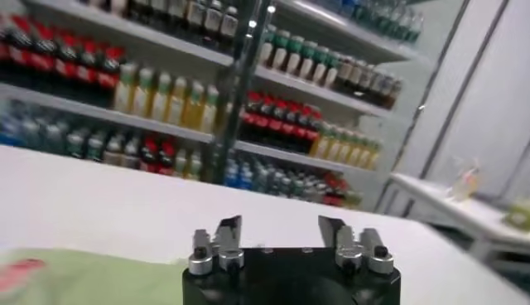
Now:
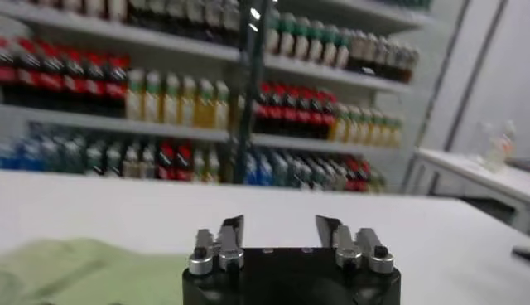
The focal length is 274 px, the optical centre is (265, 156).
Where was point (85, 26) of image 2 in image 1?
[84, 13]
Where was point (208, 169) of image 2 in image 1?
[189, 169]
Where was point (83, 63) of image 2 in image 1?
[77, 49]
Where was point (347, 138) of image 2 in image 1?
[328, 155]
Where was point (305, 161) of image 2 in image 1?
[286, 172]
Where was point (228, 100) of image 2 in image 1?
[216, 104]
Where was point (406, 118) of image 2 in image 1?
[385, 142]
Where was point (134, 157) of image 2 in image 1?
[116, 147]
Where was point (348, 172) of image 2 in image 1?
[325, 188]
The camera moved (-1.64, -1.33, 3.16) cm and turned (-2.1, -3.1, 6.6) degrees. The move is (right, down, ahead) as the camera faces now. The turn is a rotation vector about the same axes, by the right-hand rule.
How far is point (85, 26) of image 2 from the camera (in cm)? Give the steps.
Match in image 1: (84, 13)
Lens distortion: small
Corrected for the turn = (84, 13) rotated by (2.1, 3.1, -6.6) degrees = (86, 26)
Disparity in x = 86 - 85 = 1 px, too small to triangulate
Estimated depth ≈ 98.9 cm
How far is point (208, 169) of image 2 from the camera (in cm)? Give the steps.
Match in image 1: (189, 169)
Lens distortion: small
Corrected for the turn = (189, 169) rotated by (2.1, 3.1, -6.6) degrees = (206, 167)
Disparity in x = 206 - 208 = -2 px, too small to triangulate
Estimated depth ≈ 129.8 cm
